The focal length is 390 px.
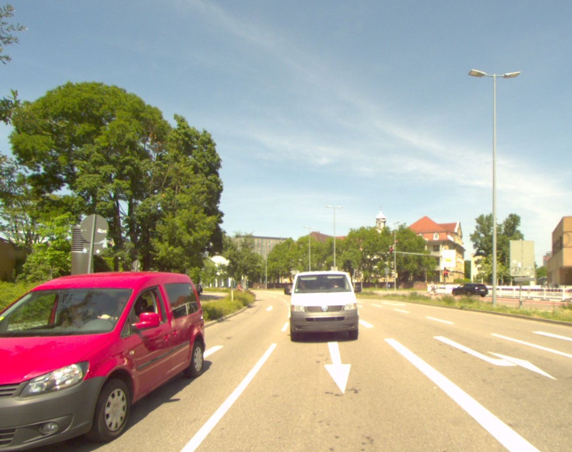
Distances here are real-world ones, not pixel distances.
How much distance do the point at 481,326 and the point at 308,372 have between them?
29.1 ft

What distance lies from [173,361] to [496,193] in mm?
18763

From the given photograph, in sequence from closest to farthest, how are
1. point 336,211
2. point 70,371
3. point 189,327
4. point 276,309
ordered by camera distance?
1. point 70,371
2. point 189,327
3. point 276,309
4. point 336,211

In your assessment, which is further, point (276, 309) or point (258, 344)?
point (276, 309)

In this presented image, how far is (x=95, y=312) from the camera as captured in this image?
20.0 feet

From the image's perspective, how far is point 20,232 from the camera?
2536 inches

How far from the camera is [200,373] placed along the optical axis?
673 centimetres

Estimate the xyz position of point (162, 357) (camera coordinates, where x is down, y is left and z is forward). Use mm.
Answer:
(1778, 1637, 5208)

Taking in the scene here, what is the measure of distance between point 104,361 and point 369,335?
9.29 m

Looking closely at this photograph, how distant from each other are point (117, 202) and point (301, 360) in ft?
114

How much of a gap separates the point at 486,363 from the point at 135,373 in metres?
6.39

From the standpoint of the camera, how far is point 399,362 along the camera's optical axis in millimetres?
7599

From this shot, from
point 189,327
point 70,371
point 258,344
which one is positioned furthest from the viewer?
point 258,344

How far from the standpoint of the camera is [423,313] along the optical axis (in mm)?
19381

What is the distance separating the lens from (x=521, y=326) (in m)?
12.5

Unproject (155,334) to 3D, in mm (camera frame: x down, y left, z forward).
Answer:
(1379, 1626, 4928)

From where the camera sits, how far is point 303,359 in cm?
839

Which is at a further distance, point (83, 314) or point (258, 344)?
point (258, 344)

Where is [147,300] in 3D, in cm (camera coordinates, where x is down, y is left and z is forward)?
(103, 187, 544)

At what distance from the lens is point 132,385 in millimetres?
4432

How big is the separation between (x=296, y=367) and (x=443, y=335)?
5.98 meters

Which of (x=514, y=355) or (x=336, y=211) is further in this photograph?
(x=336, y=211)

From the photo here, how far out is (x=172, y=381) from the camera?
5.46m
